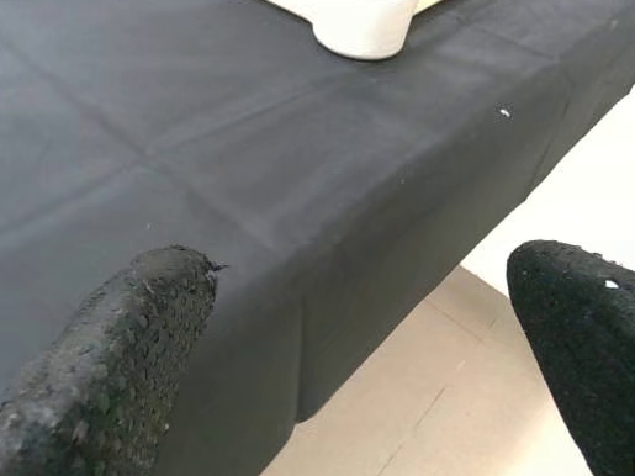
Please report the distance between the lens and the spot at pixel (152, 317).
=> 2.9 inches.
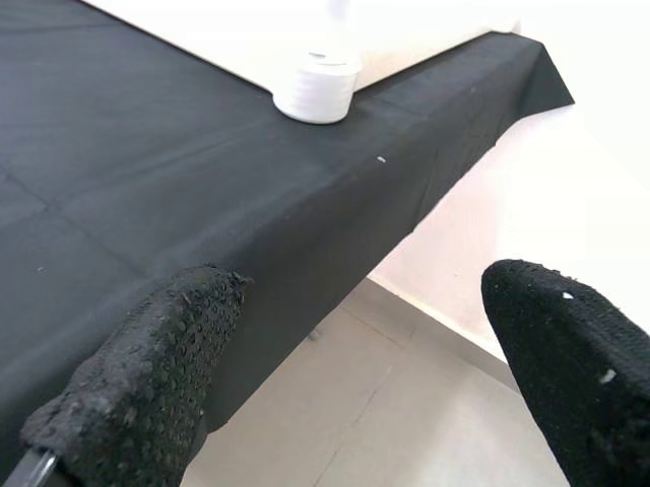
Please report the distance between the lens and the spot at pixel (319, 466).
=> 30.5 inches.
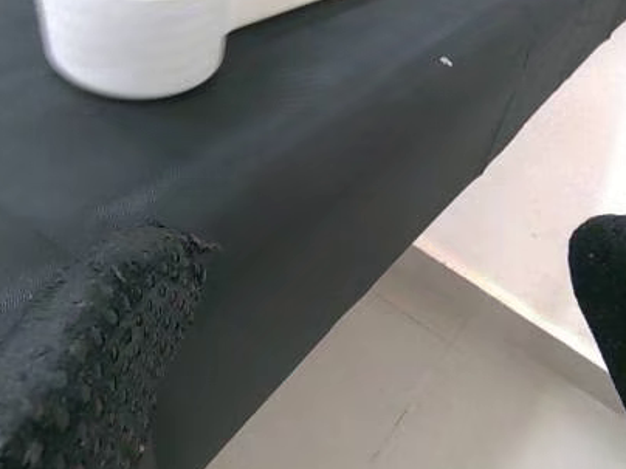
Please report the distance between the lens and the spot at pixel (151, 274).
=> 3.3 inches.
